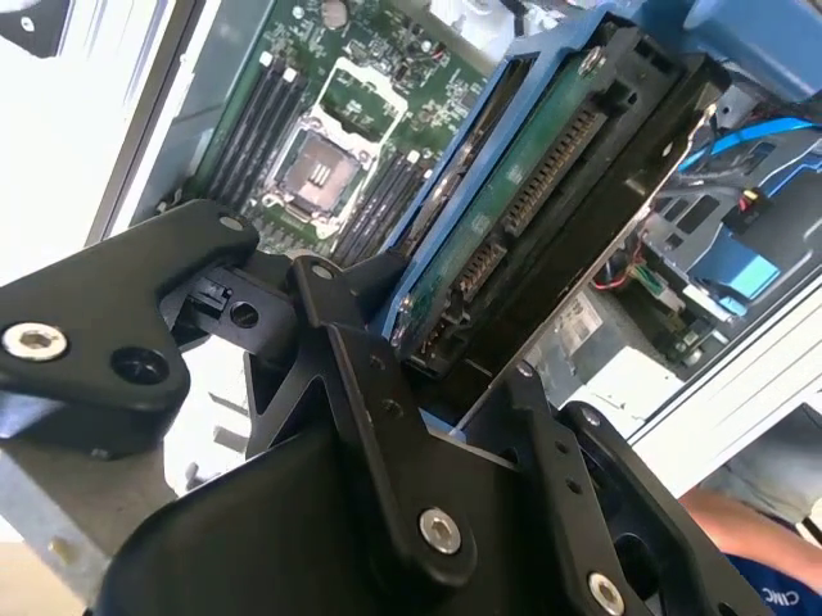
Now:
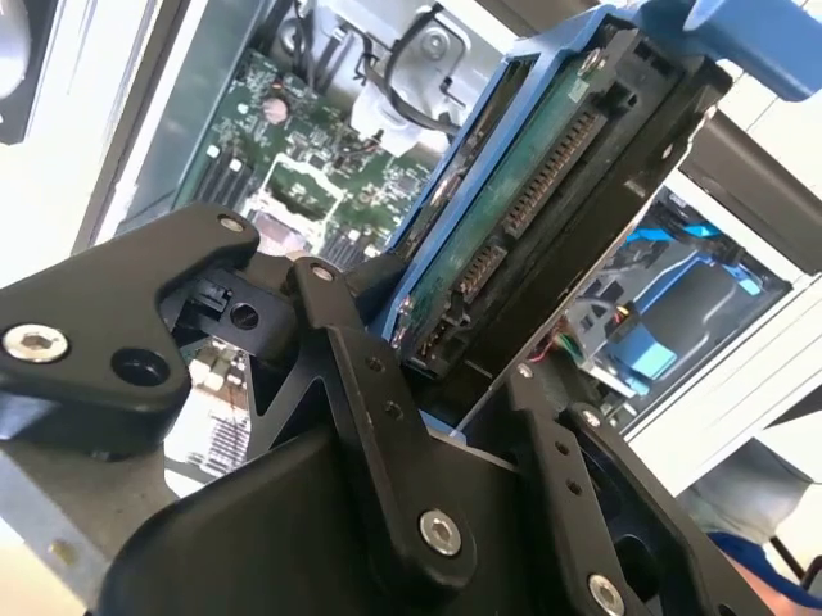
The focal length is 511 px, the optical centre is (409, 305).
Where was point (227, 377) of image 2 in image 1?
hidden
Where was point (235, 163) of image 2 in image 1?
[289, 72]
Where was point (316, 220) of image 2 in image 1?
[373, 141]
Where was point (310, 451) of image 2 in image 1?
on the gripper
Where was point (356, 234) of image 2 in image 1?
[415, 155]
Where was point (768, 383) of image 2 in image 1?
out of view
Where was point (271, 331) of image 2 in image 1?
moved
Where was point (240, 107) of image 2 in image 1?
[295, 10]
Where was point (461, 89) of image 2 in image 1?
out of view
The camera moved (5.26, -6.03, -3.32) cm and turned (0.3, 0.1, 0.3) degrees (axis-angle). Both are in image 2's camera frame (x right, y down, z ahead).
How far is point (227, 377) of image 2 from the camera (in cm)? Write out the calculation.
In image 1: hidden, so can't triangulate
Depth by eye ≈ 54.7 cm
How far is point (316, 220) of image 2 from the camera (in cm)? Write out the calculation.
In image 1: (373, 141)
Lens distortion: small
Without the rotation = (373, 141) rotated by (-0.3, -0.1, -0.3) degrees = (371, 144)
Parallax in y = 144 - 220 = -76 px
Pixels from centre = 144 - 305 = -161 px
Depth = (focal length · move down - pixels from centre · move ahead) / parallax = (511 · (-6.03) - (-161) · (-3.32)) / (-76) = (-3081.33 - 534.52) / (-76) = -3615.85 / (-76) = 47.6 cm
